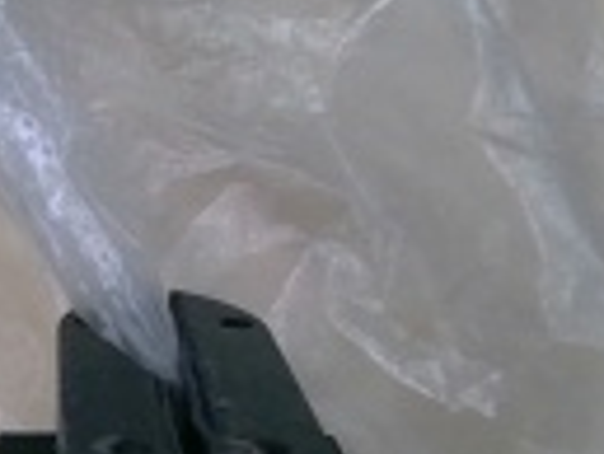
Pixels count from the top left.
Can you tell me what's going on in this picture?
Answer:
Dark gripper jaws are pinching a fold of crumpled, see-through plastic that spreads over a pale beige-grey surface.
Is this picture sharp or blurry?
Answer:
Fairly blurry
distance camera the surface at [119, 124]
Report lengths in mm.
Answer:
Approx. 119 millimetres
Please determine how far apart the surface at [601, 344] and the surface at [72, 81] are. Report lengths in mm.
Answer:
Approx. 64 millimetres
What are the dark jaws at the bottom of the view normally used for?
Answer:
They are used for gripping and holding objects.
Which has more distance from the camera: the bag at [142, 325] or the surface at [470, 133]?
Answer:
The surface at [470, 133]
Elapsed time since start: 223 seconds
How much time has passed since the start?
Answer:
223 seconds
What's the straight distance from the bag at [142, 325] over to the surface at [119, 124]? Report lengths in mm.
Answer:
Approx. 33 millimetres
